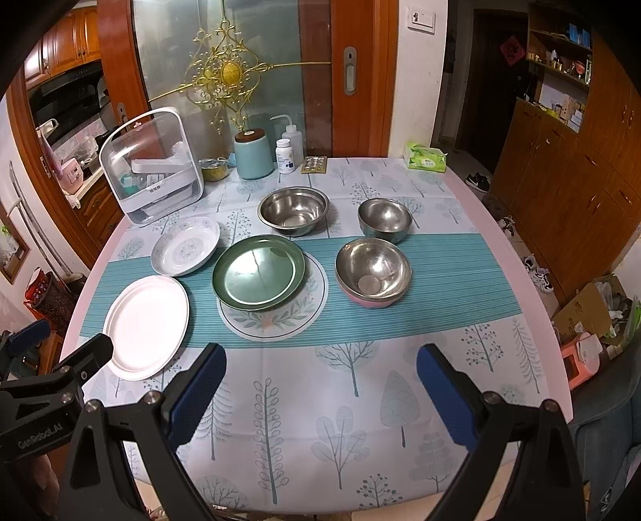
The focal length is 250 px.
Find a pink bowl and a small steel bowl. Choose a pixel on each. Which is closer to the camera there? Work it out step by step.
Pink bowl: pixel (373, 273), depth ≈ 40.0 cm
Small steel bowl: pixel (384, 220), depth ≈ 48.6 cm
Comparison: 40.0 < 48.6
Closer to the camera: pink bowl
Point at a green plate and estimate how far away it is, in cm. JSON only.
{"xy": [258, 273], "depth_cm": 44.4}
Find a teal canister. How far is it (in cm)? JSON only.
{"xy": [252, 154], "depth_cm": 60.1}
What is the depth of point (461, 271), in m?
0.440
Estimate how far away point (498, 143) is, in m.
1.865
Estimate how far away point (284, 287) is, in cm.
41.7
